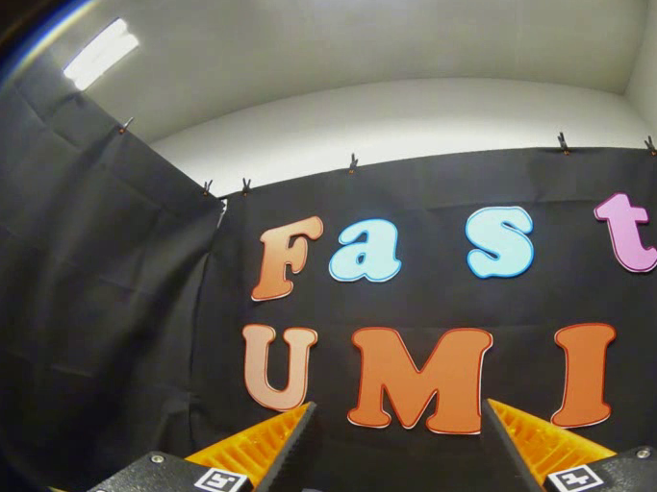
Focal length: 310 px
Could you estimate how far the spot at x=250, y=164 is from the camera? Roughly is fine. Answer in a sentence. Its depth is about 231 cm.
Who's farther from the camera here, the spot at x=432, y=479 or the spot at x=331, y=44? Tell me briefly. the spot at x=331, y=44
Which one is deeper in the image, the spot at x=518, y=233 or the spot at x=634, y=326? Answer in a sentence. The spot at x=518, y=233 is more distant.
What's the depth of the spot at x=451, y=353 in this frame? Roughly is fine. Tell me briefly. Maybe 70 cm.
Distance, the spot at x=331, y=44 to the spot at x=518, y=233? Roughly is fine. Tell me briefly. Around 233 cm, point to point.
